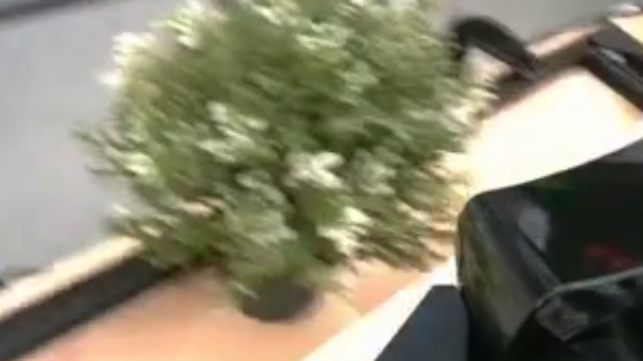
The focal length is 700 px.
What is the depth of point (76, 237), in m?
1.360
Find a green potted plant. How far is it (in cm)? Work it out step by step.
Position in the image: (284, 127)
Endpoints: (125, 193), (458, 64)
Apparent size = sqrt((458 - 125)^2 + (193 - 64)^2) = 357 px
Real size: about 16.5 cm
Distance = focal length * real size / apparent size = 700 * 16.5 / 357 = 32.4 cm
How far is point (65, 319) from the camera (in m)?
0.386
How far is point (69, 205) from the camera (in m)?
1.404
